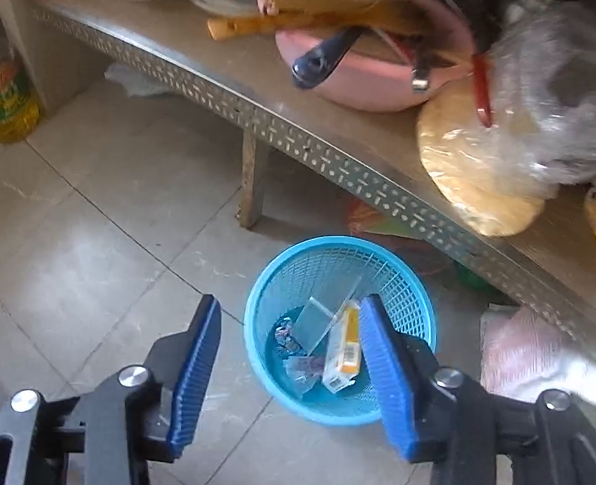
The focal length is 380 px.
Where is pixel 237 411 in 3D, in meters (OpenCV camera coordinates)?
(-0.096, 0.279, 0.568)

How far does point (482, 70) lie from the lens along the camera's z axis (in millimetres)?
301

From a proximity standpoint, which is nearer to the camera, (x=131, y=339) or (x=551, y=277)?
(x=551, y=277)

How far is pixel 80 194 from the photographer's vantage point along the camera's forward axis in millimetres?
696

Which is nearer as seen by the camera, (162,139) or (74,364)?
(74,364)

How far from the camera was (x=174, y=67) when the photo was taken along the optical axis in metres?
0.416

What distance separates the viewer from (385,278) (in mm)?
509

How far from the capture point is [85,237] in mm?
656

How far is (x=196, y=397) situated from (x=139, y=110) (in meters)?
0.886

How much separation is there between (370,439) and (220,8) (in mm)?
709

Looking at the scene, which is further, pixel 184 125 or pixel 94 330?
pixel 184 125

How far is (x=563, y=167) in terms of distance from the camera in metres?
0.248

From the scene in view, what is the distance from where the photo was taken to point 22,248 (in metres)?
0.620

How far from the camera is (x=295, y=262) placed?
0.505 metres

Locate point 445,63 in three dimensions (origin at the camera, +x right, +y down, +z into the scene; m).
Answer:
(0.153, -0.180, 0.332)

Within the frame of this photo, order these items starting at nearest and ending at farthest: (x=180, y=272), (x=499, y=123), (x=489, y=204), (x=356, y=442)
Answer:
(x=499, y=123) < (x=489, y=204) < (x=356, y=442) < (x=180, y=272)

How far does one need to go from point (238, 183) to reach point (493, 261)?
0.542m

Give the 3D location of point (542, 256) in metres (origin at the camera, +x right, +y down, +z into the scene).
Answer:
(0.272, 0.021, 0.356)

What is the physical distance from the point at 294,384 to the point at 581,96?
0.537 metres

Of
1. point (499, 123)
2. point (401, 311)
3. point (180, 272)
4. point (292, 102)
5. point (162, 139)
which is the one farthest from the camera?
point (162, 139)

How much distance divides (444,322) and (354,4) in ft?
1.916

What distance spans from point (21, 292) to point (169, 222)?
340 mm

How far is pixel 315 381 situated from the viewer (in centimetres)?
58.1
